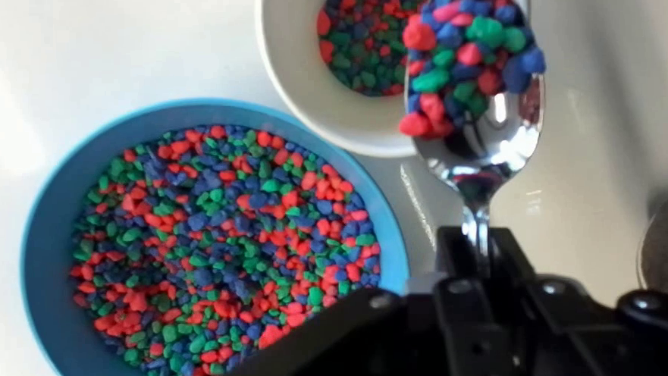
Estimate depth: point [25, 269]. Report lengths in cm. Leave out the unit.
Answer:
25.3
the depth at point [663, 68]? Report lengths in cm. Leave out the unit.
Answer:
28.6
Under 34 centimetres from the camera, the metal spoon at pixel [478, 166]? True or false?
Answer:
True
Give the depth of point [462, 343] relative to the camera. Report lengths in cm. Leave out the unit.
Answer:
9.6
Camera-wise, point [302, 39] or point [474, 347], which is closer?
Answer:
point [474, 347]
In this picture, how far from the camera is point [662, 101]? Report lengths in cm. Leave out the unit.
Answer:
29.0
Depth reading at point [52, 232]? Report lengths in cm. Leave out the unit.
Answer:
26.0
